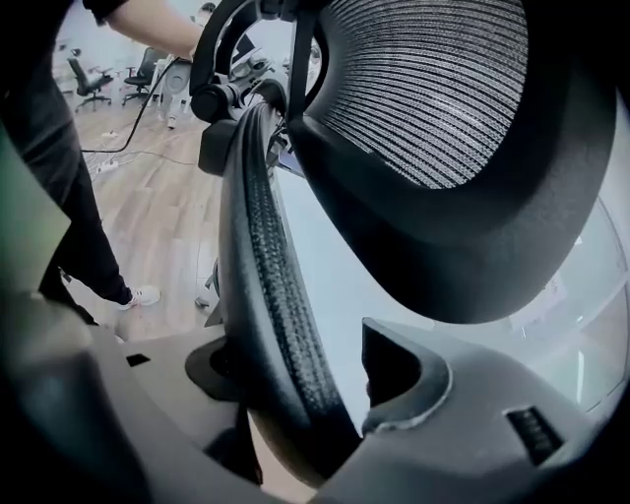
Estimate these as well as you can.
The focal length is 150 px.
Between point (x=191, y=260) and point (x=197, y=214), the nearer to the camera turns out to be point (x=191, y=260).
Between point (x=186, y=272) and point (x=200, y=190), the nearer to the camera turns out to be point (x=186, y=272).
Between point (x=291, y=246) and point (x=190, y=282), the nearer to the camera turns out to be point (x=291, y=246).
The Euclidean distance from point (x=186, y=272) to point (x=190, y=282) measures 6.9cm.
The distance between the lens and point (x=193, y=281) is 75.6cm.
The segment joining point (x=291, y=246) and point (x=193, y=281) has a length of 78.5cm.
